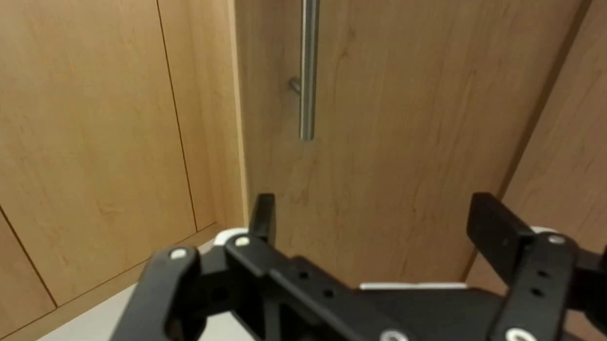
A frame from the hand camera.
If I'm looking through this camera, how far away is the cupboard door seen at 383,156?
1. 6 centimeters
2. 11 centimeters
3. 36 centimeters
4. 20 centimeters
3
If you measured straight from the spot at pixel 437,42 to the spot at pixel 221,272 with a ruler, what would you get?
1. 29 centimeters
2. 13 centimeters
3. 61 centimeters
1
What's the distance to the spot at pixel 320,248 from the camera position?
1. 40 centimeters
2. 19 centimeters
1
